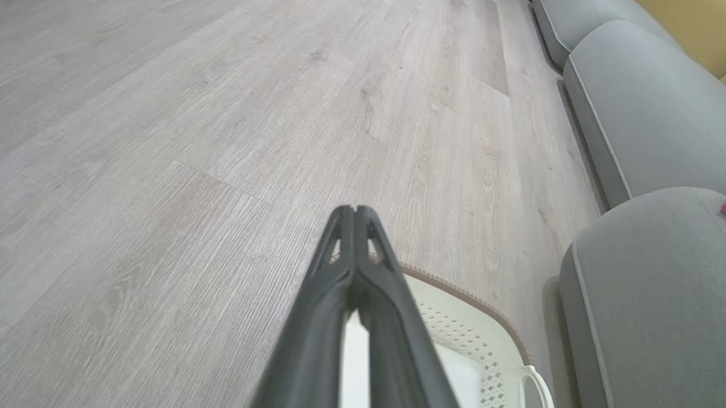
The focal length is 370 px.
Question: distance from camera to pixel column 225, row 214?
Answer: Pixel column 225, row 214 has a depth from the camera of 596 millimetres.

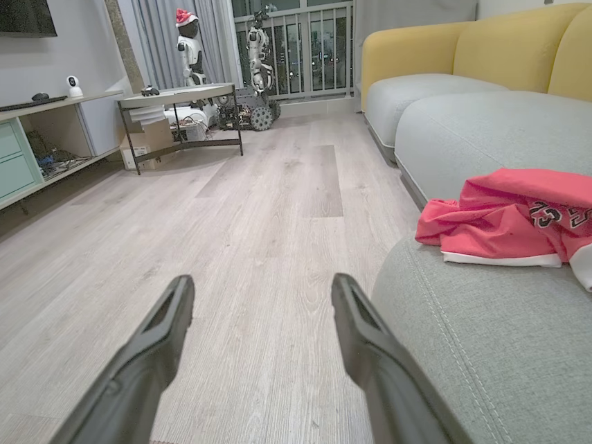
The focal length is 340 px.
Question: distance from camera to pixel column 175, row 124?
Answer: Pixel column 175, row 124 has a depth from the camera of 2637 millimetres.

